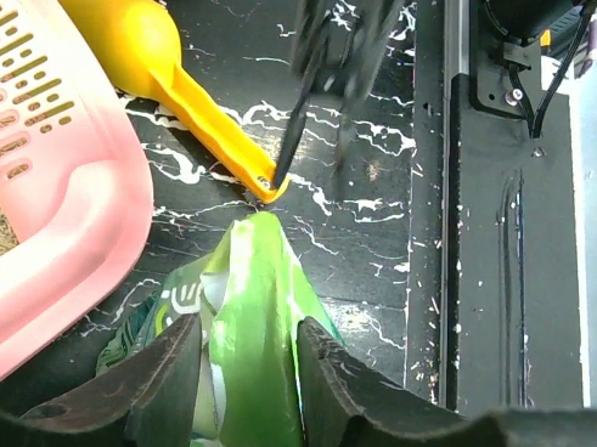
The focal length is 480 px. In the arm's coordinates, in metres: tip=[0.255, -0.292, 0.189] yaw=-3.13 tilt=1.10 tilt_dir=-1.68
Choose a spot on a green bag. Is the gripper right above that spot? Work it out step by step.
Green bag: at (252, 287)
Where the gripper would land: (247, 328)
Offset right in the image ≈ -0.003 m
Offset up in the image ≈ 0.010 m
Image right, in the arm's axes = (cos(yaw), sin(yaw)) = (cos(-3.13), sin(-3.13)) = (-1.000, -0.012)
Image up, in the arm's axes = (-sin(yaw), cos(yaw)) = (0.012, -1.000)
Move = offset right × image right + offset up × image up = -0.003 × (-1.000, -0.012) + 0.010 × (0.012, -1.000) = (0.003, -0.010) m
New position = tip + move = (0.255, -0.292) + (0.003, -0.010) = (0.258, -0.302) m
Distance to move = √(0.003² + (-0.010)²) = 0.010 m
Lined up (within 0.02 m)? 0.010 < 0.02, so yes
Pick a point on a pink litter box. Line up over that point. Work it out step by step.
Pink litter box: at (69, 214)
Where the gripper would land: (247, 328)
Offset right in the image ≈ -0.066 m
Offset up in the image ≈ 0.054 m
Image right, in the arm's axes = (cos(yaw), sin(yaw)) = (cos(-3.13), sin(-3.13)) = (-1.000, -0.012)
Image up, in the arm's axes = (-sin(yaw), cos(yaw)) = (0.012, -1.000)
Move = offset right × image right + offset up × image up = -0.066 × (-1.000, -0.012) + 0.054 × (0.012, -1.000) = (0.067, -0.053) m
New position = tip + move = (0.255, -0.292) + (0.067, -0.053) = (0.322, -0.345) m
Distance to move = √(0.067² + (-0.053)²) = 0.085 m
Lined up before the move (within 0.02 m)? 0.085 ≥ 0.02, so no
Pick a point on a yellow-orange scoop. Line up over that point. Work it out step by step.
Yellow-orange scoop: at (142, 44)
Where the gripper would land: (247, 328)
Offset right in the image ≈ -0.043 m
Offset up in the image ≈ 0.192 m
Image right, in the arm's axes = (cos(yaw), sin(yaw)) = (cos(-3.13), sin(-3.13)) = (-1.000, -0.012)
Image up, in the arm's axes = (-sin(yaw), cos(yaw)) = (0.012, -1.000)
Move = offset right × image right + offset up × image up = -0.043 × (-1.000, -0.012) + 0.192 × (0.012, -1.000) = (0.045, -0.191) m
New position = tip + move = (0.255, -0.292) + (0.045, -0.191) = (0.300, -0.483) m
Distance to move = √(0.045² + (-0.191)²) = 0.196 m
Lined up before the move (within 0.02 m)? 0.196 ≥ 0.02, so no
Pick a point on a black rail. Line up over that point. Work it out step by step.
Black rail: at (483, 275)
Where the gripper would land: (247, 328)
Offset right in the image ≈ 0.238 m
Offset up in the image ≈ 0.066 m
Image right, in the arm's axes = (cos(yaw), sin(yaw)) = (cos(-3.13), sin(-3.13)) = (-1.000, -0.012)
Image up, in the arm's axes = (-sin(yaw), cos(yaw)) = (0.012, -1.000)
Move = offset right × image right + offset up × image up = 0.238 × (-1.000, -0.012) + 0.066 × (0.012, -1.000) = (-0.237, -0.069) m
New position = tip + move = (0.255, -0.292) + (-0.237, -0.069) = (0.018, -0.361) m
Distance to move = √((-0.237)² + (-0.069)²) = 0.247 m
Lined up before the move (within 0.02 m)? 0.247 ≥ 0.02, so no
